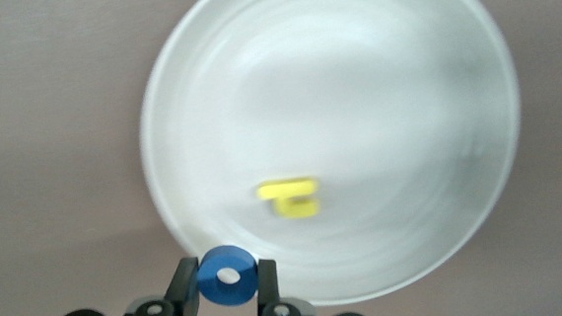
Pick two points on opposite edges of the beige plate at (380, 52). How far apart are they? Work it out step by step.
Actual size ≈ 19.7 cm
Opposite edges: (165, 45), (501, 192)
Size in pixels = √((501 - 165)² + (192 - 45)²) = 367 px
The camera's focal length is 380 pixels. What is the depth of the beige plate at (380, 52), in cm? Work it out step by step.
Depth = focal length × actual size / size in pixels = 380 × 19.7 / 367 = 20.4 cm
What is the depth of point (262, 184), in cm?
23.2
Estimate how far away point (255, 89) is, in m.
0.217
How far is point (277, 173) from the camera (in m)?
0.231
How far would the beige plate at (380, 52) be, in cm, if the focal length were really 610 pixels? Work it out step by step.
Depth = focal length × actual size / size in pixels = 610 × 19.7 / 367 = 32.7 cm
